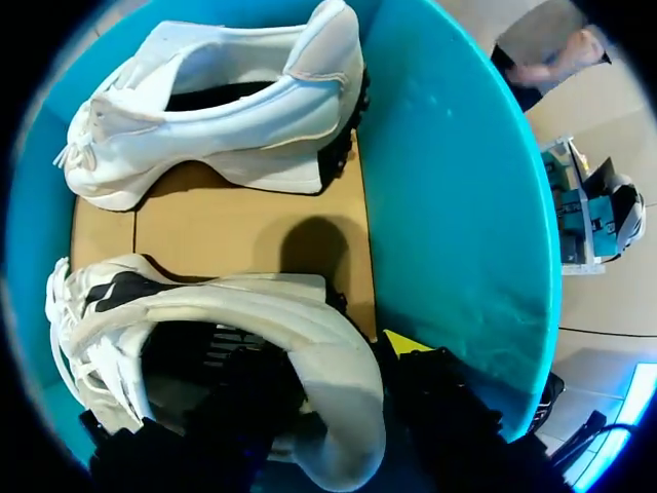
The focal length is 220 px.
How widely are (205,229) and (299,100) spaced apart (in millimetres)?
120

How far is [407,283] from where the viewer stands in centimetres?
12.0

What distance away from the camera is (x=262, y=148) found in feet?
0.32

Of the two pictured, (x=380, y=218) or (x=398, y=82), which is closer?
(x=398, y=82)

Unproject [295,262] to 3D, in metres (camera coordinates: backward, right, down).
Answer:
(-0.155, -0.035, 0.007)

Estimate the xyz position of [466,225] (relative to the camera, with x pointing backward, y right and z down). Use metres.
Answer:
(-0.071, 0.046, -0.010)

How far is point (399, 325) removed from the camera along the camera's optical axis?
131 millimetres

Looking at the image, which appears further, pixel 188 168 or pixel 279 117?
pixel 188 168

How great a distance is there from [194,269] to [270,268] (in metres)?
0.06

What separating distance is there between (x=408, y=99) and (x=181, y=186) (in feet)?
0.58

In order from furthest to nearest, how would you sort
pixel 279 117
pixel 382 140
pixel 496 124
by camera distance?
pixel 382 140 > pixel 279 117 > pixel 496 124

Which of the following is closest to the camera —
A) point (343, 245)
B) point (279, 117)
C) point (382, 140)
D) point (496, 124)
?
point (496, 124)

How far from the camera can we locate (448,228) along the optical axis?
82 millimetres

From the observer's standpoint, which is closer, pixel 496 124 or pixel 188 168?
pixel 496 124

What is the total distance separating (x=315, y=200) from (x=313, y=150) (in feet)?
0.16

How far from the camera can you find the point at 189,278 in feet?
0.44

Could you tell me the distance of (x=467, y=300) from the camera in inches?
2.85

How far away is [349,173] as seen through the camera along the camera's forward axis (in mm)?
169

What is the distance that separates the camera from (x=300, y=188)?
0.15 metres

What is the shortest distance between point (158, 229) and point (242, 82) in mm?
133

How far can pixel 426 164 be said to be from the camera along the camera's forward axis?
3.53 inches

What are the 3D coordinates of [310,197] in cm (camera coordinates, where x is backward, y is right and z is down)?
(-16.0, -2.5, -4.2)

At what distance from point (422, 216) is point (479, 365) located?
7.2 centimetres
